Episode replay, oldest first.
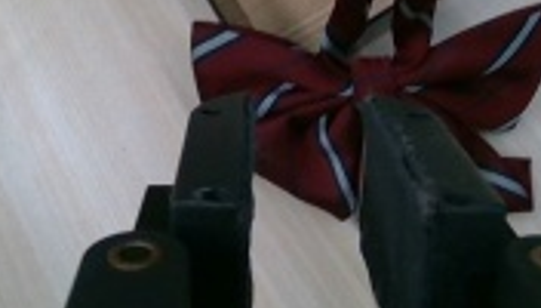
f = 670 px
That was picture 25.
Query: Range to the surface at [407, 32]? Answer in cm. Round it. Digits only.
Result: 23
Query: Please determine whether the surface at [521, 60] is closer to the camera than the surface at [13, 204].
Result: yes
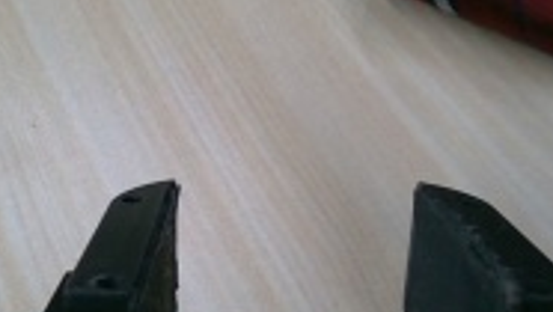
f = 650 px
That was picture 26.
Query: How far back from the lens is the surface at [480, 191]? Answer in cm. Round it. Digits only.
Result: 17
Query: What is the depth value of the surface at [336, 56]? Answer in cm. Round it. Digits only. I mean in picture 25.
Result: 24
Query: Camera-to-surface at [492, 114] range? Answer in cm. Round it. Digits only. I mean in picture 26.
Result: 17
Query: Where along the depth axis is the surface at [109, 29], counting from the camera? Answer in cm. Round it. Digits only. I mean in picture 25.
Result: 30
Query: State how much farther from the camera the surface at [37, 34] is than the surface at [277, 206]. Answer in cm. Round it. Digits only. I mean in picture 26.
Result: 3
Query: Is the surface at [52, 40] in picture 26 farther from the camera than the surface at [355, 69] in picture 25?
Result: no
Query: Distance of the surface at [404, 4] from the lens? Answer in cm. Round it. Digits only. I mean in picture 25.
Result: 22
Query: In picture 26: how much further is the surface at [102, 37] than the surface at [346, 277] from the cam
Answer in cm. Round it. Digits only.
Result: 3
